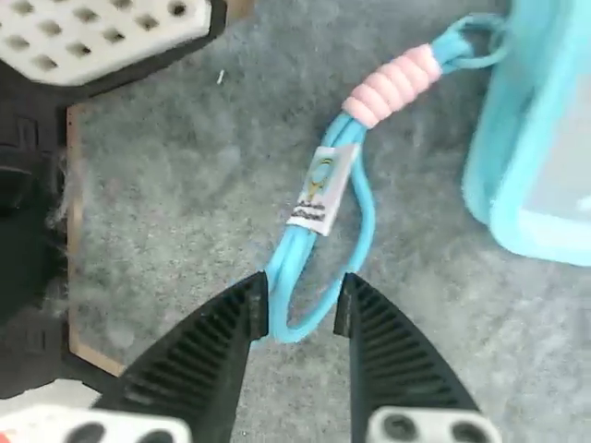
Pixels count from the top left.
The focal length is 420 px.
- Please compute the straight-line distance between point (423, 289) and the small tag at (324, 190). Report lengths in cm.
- 6.6 cm.
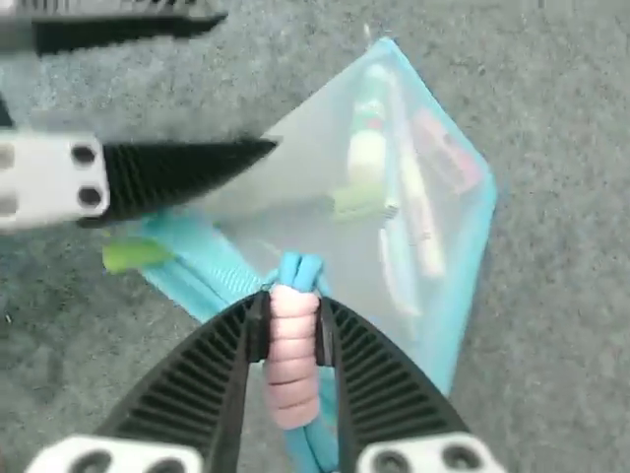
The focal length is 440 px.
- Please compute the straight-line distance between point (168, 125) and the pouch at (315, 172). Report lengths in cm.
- 9.5 cm.
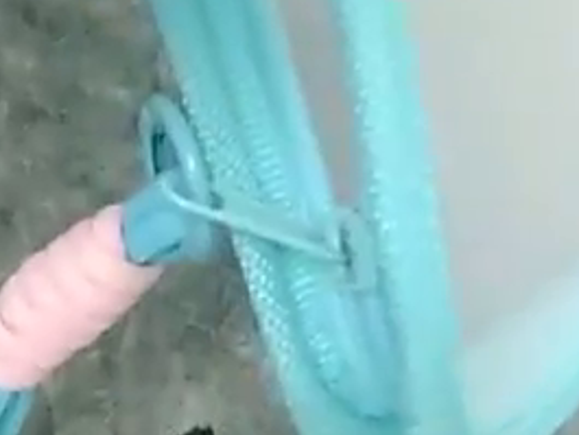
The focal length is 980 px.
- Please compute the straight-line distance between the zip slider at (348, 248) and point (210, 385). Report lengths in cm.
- 9.7 cm.
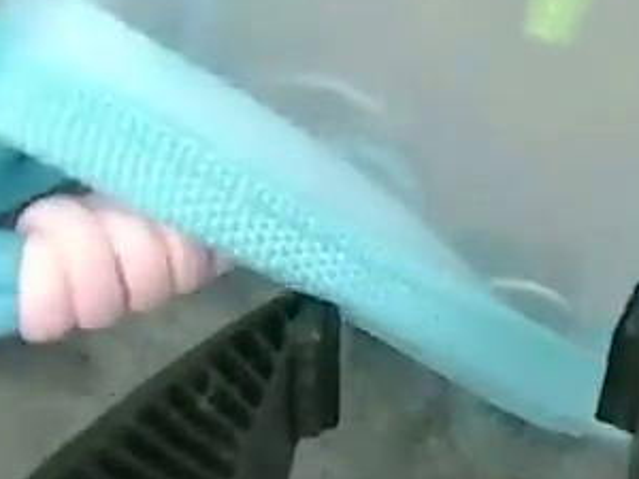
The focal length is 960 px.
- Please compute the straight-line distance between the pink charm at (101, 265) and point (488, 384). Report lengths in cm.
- 5.9 cm.
